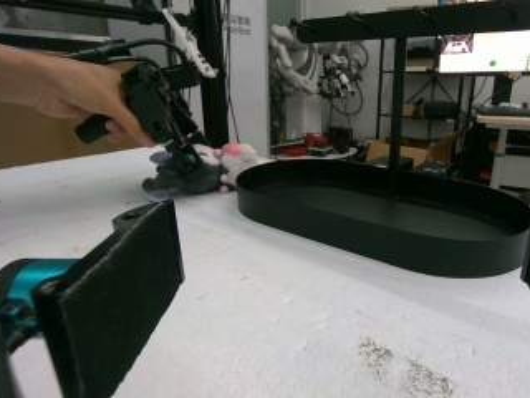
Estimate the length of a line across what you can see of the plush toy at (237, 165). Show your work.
Real size: about 4.2 cm
Opposite edges: (222, 168), (255, 163)
Size in the image = sqrt((255 - 222)^2 + (168 - 163)^2) = 33 px
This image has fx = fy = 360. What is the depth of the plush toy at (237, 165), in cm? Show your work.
Depth = focal length * real size / size in the image = 360 * 4.2 / 33 = 45.8 cm
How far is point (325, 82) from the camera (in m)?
3.07
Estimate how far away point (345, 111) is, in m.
3.64
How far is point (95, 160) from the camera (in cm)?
60.7
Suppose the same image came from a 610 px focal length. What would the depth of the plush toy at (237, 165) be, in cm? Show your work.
Depth = focal length * real size / size in the image = 610 * 4.2 / 33 = 77.6 cm
